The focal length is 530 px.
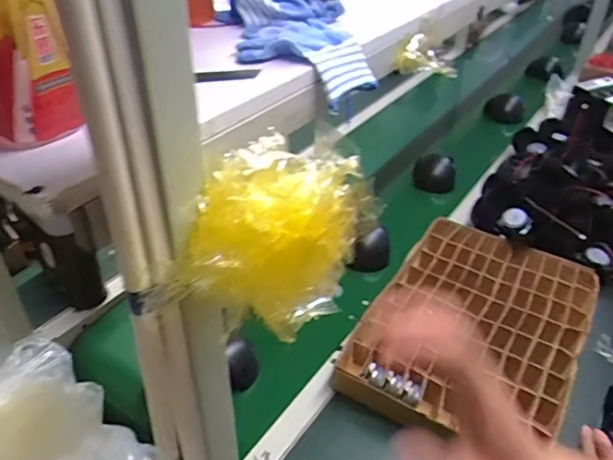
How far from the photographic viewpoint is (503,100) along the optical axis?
1574 mm

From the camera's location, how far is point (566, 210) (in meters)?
1.139

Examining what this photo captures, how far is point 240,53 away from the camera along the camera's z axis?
55.8cm

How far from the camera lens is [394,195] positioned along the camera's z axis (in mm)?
1419

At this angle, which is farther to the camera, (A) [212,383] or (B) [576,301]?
(B) [576,301]

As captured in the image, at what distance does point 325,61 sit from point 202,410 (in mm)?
365

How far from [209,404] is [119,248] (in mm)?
212

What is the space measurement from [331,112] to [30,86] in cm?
29.3

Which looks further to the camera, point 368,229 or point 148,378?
point 148,378

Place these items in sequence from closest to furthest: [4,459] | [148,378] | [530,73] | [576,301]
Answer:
[148,378] → [4,459] → [576,301] → [530,73]

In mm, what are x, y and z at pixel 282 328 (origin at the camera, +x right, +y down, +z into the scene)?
(-18, 75, 406)

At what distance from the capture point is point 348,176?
0.369 metres

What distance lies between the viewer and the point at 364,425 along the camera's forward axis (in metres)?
0.767

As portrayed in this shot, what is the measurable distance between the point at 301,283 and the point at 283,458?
1.538 ft

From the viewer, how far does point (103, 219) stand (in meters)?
0.360

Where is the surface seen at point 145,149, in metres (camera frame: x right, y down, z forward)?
(-0.103, -0.052, 0.335)

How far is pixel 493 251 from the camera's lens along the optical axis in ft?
3.321

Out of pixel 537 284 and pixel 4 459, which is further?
pixel 537 284

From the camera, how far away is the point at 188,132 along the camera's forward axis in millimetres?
358

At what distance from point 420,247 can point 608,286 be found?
1.172 ft

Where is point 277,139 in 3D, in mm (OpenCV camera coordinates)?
(-22, -69, 405)

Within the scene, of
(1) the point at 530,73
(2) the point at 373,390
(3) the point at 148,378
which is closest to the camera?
(3) the point at 148,378

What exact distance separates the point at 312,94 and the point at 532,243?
2.095ft
